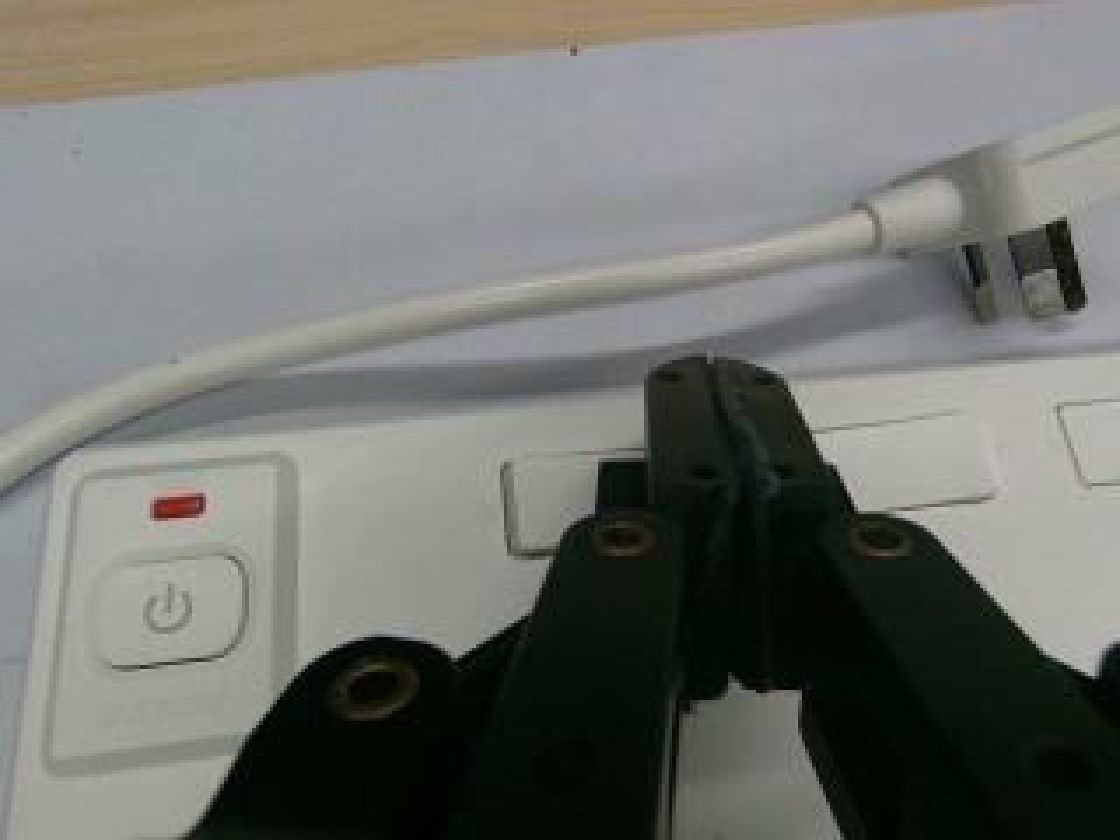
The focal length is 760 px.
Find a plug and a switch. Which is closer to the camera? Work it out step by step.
Plug: pixel (1037, 176), depth ≈ 12.7 cm
Switch: pixel (169, 603), depth ≈ 9.7 cm
Depths: 9.7 < 12.7
Closer to the camera: switch
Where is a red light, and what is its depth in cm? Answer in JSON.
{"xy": [180, 505], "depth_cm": 10.2}
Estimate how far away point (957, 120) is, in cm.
17.5
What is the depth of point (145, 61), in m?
0.184
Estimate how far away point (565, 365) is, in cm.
14.4
